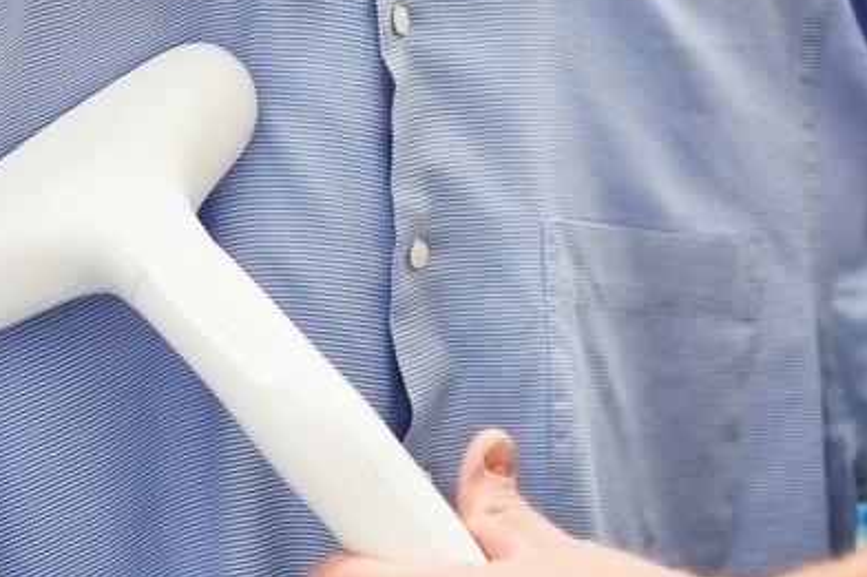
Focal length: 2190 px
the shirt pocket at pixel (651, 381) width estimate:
0.088 m
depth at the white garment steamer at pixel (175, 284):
0.823 m
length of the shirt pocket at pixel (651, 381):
0.151 m
